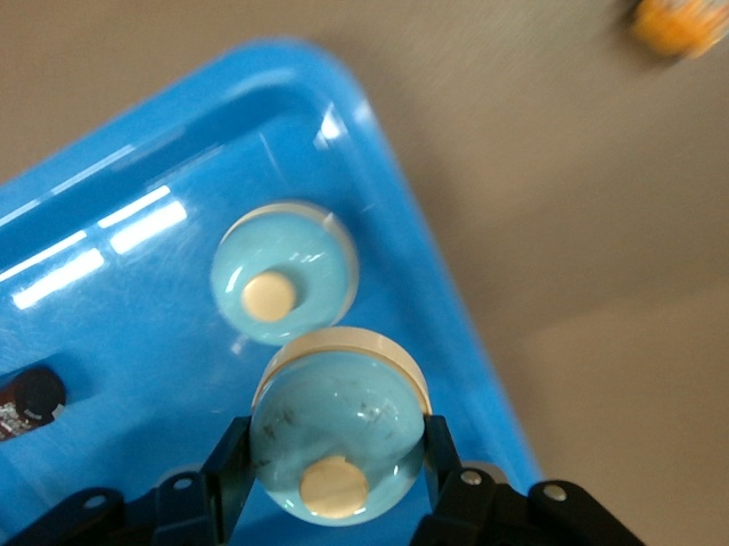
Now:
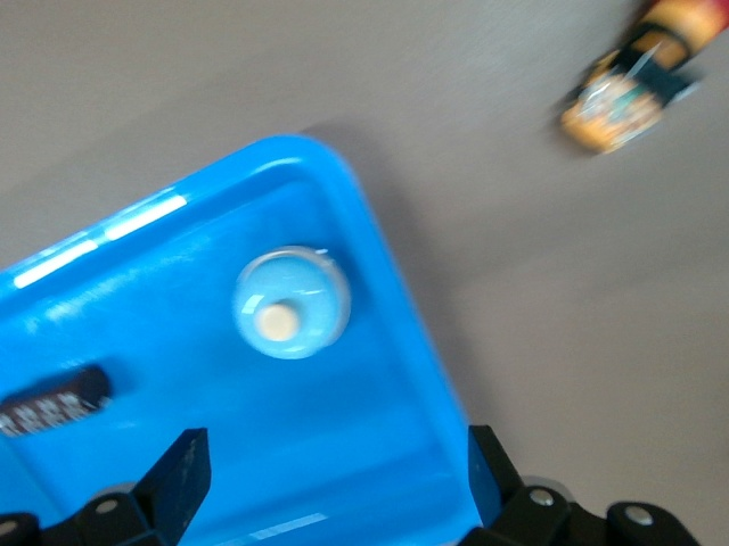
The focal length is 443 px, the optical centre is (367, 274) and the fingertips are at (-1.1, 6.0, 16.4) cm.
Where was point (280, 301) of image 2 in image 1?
[271, 268]
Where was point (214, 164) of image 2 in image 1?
[176, 87]
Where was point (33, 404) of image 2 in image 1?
out of view
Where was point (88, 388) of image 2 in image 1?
[33, 395]
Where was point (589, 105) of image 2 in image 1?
out of view
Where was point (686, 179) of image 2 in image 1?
out of view
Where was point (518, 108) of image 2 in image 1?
[573, 4]
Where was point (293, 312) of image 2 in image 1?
[287, 283]
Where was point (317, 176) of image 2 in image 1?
[316, 102]
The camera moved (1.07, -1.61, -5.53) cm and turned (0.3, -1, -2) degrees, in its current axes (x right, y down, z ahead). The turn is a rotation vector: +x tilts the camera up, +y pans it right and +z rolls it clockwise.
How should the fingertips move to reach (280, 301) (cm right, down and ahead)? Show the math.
Match in image 1: (271, 268)
Lens distortion: small
With the camera's turn undone = (271, 268) rotated by (-0.3, 1, 2) degrees = (279, 267)
Shift in y = 267 − 301 = -34 px
Pixels from centre = 267 − 274 = -7 px
Depth = (focal length × move down − pixels from centre × move ahead) / shift = (443 × (-1.61) − (-7) × (-5.53)) / (-34) = (-713.23 − 38.71) / (-34) = -751.94 / (-34) = 22.1 cm
Right of the camera = (x − centre x) × depth / focal length = (280 − 367) × 22.1 / 443 = -4.3 cm
Down from the camera = (y − centre y) × depth / focal length = (301 − 274) × 22.1 / 443 = 1.3 cm
From the fingertips = (right, down, depth) − fingertips = (-4.3, 1.3, 22.1) − (-1.1, 6.0, 16.4) = (-3.2, -4.7, 5.7) cm
Between the fingers? no
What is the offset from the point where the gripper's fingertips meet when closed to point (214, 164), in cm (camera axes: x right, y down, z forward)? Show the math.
Match in image 1: (176, 87)
Lens distortion: small
With the camera's turn undone = (176, 87) rotated by (-0.3, 1, 2) degrees = (192, 85)
Shift in y = 85 − 164 = -79 px
Pixels from centre = 85 − 274 = -189 px
Depth = (focal length × move down − pixels from centre × move ahead) / shift = (443 × (-1.61) − (-189) × (-5.53)) / (-79) = (-713.23 − 1045.17) / (-79) = -1758.4 / (-79) = 22.3 cm
Right of the camera = (x − centre x) × depth / focal length = (214 − 367) × 22.3 / 443 = -7.7 cm
Down from the camera = (y − centre y) × depth / focal length = (164 − 274) × 22.3 / 443 = -5.5 cm
From the fingertips = (right, down, depth) − fingertips = (-7.7, -5.5, 22.3) − (-1.1, 6.0, 16.4) = (-6.6, -11.5, 5.9) cm
Between the fingers? no
